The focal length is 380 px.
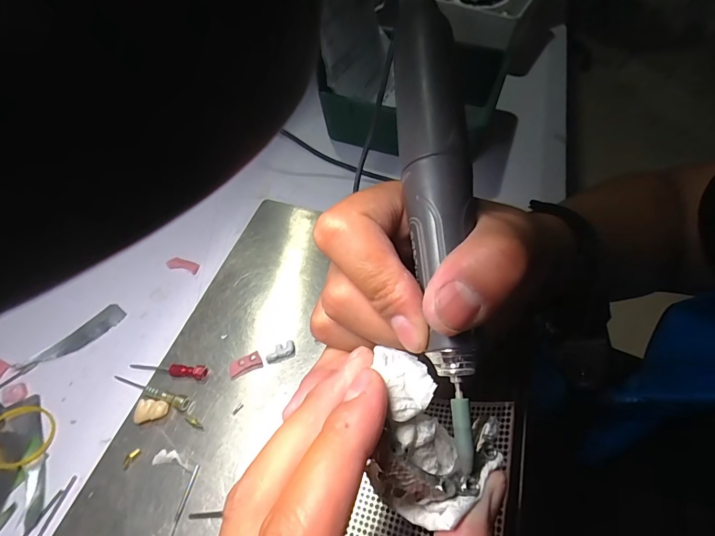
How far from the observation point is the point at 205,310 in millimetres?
311

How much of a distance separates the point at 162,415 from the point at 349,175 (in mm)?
272

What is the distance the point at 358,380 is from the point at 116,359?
0.25 metres

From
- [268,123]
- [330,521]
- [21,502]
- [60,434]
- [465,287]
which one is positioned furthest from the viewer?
[268,123]

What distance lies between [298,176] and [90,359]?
0.25 m

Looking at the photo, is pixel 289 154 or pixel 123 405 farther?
pixel 289 154

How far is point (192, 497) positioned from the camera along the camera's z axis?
0.776 ft

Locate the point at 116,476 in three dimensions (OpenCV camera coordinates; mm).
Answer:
(-156, 135, 244)

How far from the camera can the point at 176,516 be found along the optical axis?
0.23 metres

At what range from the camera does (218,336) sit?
0.973 feet

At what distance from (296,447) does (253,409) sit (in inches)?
6.57

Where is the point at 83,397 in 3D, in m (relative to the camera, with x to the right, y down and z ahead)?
(-0.198, 0.093, 0.272)

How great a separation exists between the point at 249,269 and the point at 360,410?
243 millimetres

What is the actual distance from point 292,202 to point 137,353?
192mm

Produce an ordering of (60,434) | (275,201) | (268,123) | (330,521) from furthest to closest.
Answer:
(268,123) > (275,201) > (60,434) > (330,521)

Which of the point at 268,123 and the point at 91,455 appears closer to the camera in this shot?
the point at 91,455

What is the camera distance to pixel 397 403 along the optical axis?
0.12 metres

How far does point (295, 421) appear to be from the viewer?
0.393 feet

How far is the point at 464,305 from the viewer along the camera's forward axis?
113mm

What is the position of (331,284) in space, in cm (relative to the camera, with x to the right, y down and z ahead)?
(-1.0, 0.6, 14.2)

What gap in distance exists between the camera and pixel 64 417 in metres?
0.27

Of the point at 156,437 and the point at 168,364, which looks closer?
the point at 156,437

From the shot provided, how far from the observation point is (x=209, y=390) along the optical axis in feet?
0.89
